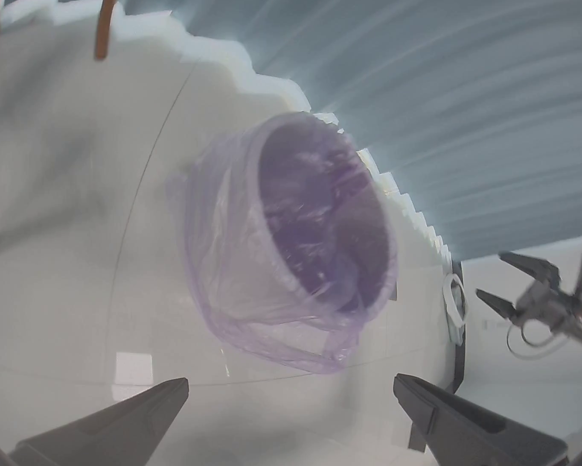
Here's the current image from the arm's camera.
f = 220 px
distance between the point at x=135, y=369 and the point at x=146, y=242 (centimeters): 19.1
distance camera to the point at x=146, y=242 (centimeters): 30.5
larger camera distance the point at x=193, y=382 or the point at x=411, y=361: point at x=411, y=361
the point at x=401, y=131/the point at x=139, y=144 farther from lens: point at x=401, y=131
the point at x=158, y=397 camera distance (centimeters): 5.9
